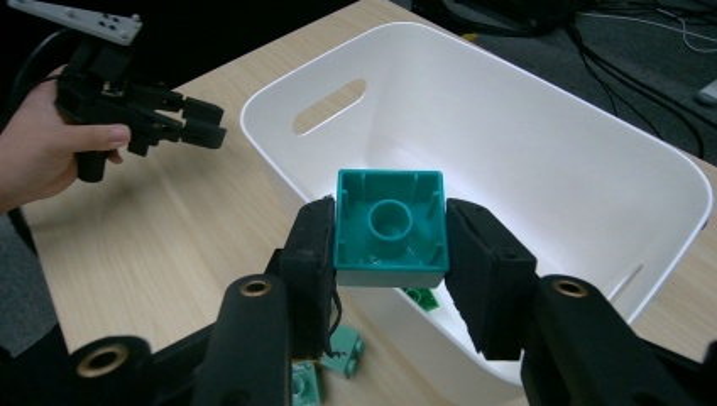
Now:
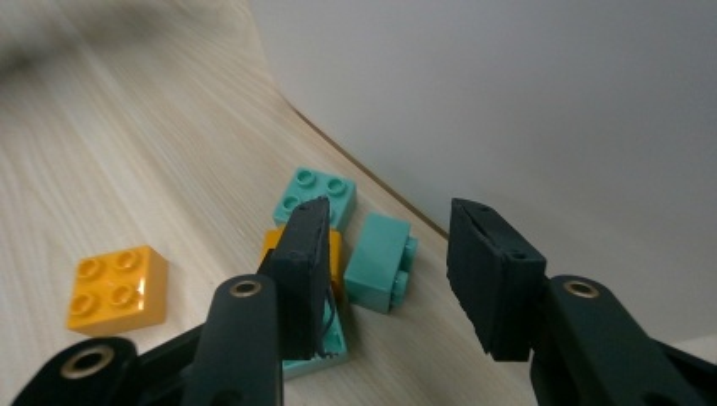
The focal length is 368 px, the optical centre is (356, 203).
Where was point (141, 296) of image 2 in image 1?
hidden
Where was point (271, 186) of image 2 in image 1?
hidden
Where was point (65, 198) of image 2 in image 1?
[160, 294]
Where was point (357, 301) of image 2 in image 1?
[329, 372]
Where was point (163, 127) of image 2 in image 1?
[218, 245]
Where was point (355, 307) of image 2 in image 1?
[329, 374]
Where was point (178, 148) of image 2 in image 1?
[228, 261]
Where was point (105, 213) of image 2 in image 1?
[185, 306]
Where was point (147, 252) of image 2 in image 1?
hidden
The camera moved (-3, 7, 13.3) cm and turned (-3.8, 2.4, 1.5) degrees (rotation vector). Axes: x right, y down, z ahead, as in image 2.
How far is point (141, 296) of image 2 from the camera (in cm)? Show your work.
Match in image 1: hidden, so can't triangulate
Estimated depth ≈ 15.4 cm
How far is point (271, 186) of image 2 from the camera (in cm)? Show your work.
Match in image 1: hidden, so can't triangulate
Estimated depth ≈ 20.4 cm
